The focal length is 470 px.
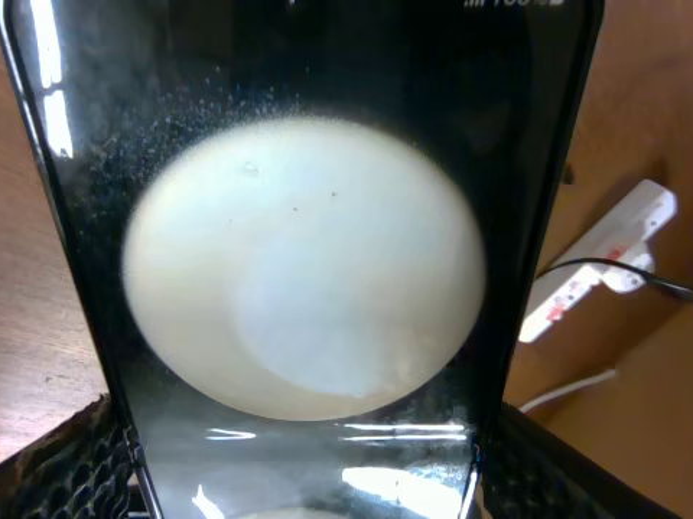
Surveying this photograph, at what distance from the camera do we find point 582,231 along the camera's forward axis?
495 millimetres

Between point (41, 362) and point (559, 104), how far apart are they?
1.086 feet

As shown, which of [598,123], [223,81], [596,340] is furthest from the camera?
[596,340]

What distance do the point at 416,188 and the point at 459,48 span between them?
0.019 metres

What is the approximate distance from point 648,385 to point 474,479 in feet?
2.758

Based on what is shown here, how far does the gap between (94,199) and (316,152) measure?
34 millimetres

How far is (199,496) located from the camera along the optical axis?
0.325 feet

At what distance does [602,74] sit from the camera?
367mm

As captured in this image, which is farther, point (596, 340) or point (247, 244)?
point (596, 340)

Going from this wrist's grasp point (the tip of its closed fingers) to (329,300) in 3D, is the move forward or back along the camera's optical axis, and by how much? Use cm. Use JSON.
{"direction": "back", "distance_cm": 1.9}

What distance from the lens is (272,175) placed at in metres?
0.067

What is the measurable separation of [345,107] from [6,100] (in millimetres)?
210

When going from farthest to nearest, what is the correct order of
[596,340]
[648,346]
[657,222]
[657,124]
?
1. [648,346]
2. [596,340]
3. [657,222]
4. [657,124]

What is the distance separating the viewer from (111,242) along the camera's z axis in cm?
7.0

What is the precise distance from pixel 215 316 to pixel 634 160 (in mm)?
493

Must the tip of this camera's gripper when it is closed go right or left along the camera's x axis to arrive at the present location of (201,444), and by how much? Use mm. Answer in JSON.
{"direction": "left", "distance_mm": 21}

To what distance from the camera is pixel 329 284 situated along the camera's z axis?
7.5 centimetres

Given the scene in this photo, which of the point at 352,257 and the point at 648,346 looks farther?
the point at 648,346

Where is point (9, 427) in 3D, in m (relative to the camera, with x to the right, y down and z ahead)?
(-0.236, 0.118, 0.309)

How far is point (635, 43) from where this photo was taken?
36.3 centimetres

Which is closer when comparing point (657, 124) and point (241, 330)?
point (241, 330)

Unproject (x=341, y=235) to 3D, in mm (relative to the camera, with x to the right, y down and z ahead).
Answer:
(-1, -4, 72)

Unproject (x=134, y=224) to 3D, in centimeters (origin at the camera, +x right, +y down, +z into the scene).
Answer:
(-3.2, -0.5, 6.8)

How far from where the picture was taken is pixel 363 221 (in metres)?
0.071

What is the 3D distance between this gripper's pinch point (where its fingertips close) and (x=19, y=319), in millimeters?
253

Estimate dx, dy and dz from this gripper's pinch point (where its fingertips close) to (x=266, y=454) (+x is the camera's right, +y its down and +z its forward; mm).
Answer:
(-9, 5, -2)

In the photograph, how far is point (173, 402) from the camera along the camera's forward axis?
0.277 feet
